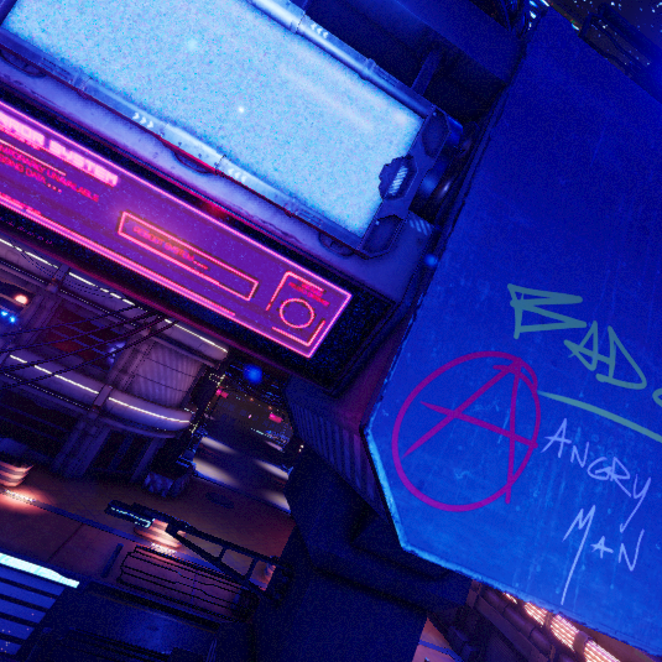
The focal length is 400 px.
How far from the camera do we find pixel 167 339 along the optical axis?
887 inches

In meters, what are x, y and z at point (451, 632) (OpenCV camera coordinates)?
(6.65, 16.43, 22.23)

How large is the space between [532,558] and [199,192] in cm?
459

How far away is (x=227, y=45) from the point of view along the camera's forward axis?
333 centimetres

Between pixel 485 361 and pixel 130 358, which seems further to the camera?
pixel 130 358

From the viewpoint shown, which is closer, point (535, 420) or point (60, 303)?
point (535, 420)

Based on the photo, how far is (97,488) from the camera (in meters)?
21.4

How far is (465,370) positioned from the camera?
3.74 metres

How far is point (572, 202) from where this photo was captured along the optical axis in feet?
13.9

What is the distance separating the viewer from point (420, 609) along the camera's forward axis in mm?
6729

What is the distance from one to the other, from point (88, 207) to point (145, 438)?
2301cm

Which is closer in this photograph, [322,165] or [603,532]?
[322,165]

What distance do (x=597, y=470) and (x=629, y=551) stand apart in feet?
2.86

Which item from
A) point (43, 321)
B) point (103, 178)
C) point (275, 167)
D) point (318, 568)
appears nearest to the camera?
point (275, 167)

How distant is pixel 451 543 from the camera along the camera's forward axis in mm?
3549

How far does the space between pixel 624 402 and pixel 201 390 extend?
2972 centimetres

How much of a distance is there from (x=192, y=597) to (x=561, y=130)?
18575 mm

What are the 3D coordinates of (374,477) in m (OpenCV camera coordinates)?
(0.40, 1.29, 3.59)

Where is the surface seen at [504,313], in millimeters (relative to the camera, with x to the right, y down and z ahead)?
(1763, -182, 3899)

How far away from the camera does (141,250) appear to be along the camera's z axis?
411 centimetres

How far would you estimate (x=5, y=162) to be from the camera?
3781 mm

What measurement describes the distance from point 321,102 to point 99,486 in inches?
937

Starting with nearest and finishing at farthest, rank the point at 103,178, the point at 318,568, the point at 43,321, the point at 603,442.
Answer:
the point at 103,178, the point at 603,442, the point at 318,568, the point at 43,321
